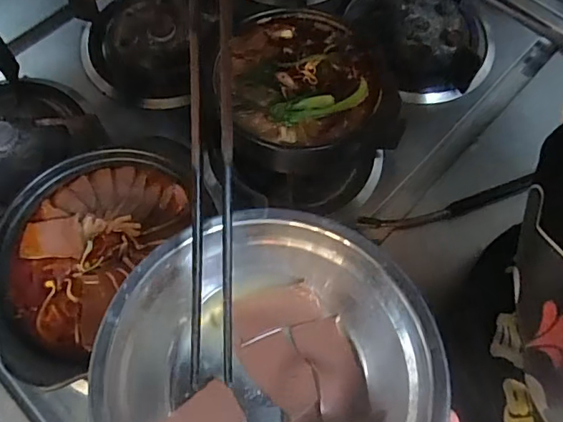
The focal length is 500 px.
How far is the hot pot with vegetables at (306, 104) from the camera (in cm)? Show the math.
Edge pixels: (232, 100), (400, 100)
True size ≈ 17.5 cm
Size in pixels = 400 − 232 = 168 px
Depth = focal length × true size ÷ size in pixels = 500 × 17.5 ÷ 168 = 52.1 cm
